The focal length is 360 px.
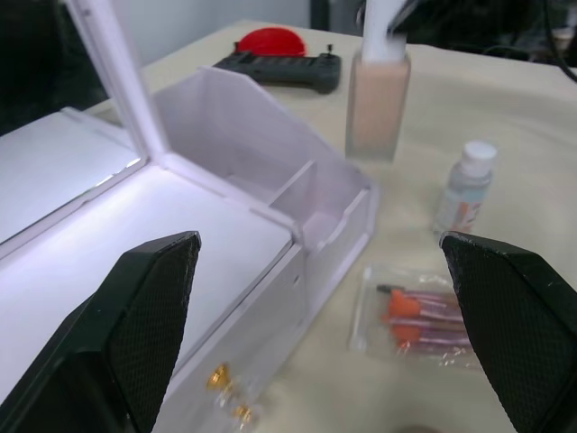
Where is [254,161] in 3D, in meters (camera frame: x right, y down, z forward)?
(-0.035, -0.054, 0.368)

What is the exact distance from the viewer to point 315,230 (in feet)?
1.138

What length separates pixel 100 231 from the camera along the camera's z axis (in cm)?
21.6

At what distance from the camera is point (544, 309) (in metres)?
0.062

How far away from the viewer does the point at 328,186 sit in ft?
1.070

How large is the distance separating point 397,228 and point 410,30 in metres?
0.202

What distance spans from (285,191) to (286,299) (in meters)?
0.105

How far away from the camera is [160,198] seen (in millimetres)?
231

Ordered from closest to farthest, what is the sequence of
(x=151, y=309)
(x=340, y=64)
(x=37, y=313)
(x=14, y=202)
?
1. (x=151, y=309)
2. (x=37, y=313)
3. (x=14, y=202)
4. (x=340, y=64)

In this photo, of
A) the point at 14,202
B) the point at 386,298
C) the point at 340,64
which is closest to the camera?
the point at 14,202

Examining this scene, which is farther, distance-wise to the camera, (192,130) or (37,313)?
(192,130)

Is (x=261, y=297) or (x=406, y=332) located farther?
(x=406, y=332)

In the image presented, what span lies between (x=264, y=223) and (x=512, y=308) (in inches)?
5.96

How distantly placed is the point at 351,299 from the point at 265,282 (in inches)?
5.48

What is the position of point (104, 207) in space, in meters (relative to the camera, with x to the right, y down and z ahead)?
(-0.120, -0.004, 0.229)

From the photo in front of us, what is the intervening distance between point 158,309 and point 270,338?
0.538 ft

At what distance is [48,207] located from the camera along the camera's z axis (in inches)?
8.74

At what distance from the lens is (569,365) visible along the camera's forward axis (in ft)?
0.186

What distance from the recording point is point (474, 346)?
0.084 metres

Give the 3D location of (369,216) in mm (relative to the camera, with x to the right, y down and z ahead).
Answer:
(73, 3, 321)

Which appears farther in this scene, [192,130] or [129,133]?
[192,130]

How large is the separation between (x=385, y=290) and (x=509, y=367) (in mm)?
240

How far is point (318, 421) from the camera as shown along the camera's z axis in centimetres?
23.9
